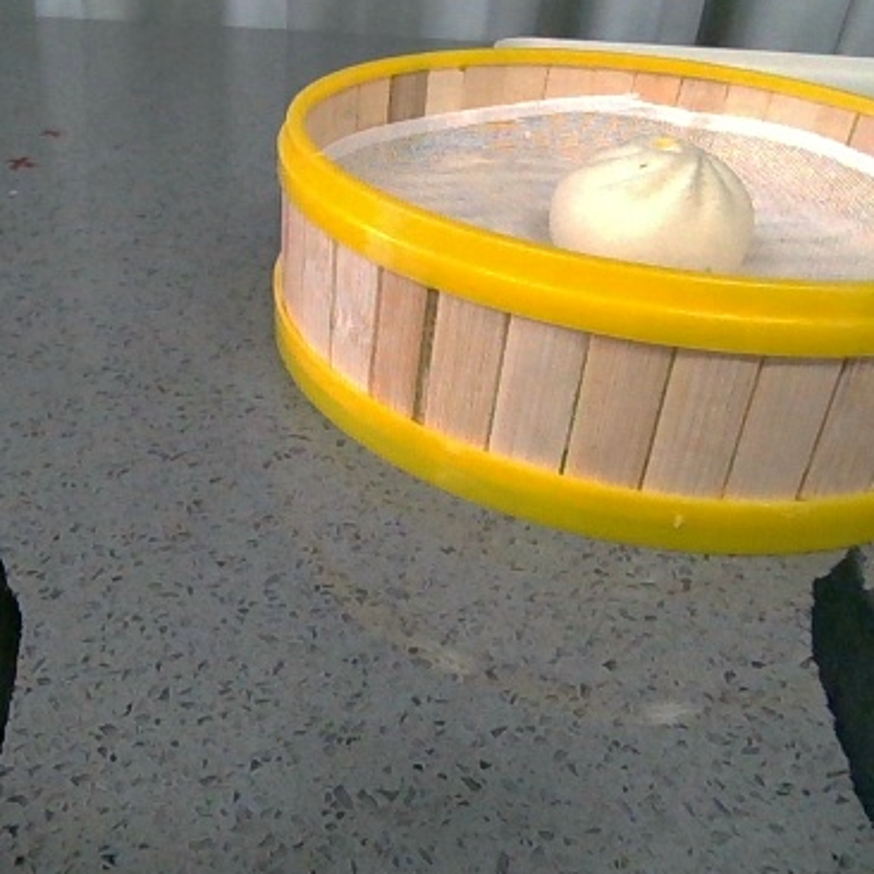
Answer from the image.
Q: find the forward offset of the bun located at (653, 204) from the fingertips along the approach axis
Tell me briefly.
A: Approx. 181 millimeters.
Q: What's the horizontal offset of the pale liner located at (466, 180) from the tool tip in this view? Tell me briefly.
A: Just about 45 millimeters to the right.
Q: Say how far the tool tip is from the steamer basket located at (612, 407). Tell me briefly.
A: I'd put it at 121 millimeters.
Q: Compute the lateral displacement of the bun located at (653, 204) from the center of the fingertips. Tell me briefly.
A: Best guess: 84 millimeters to the right.
Q: How much more forward travel do the fingers need to be level with the pale liner located at (466, 180)? Tell me briefly.
A: The pale liner located at (466, 180): 269 millimeters.
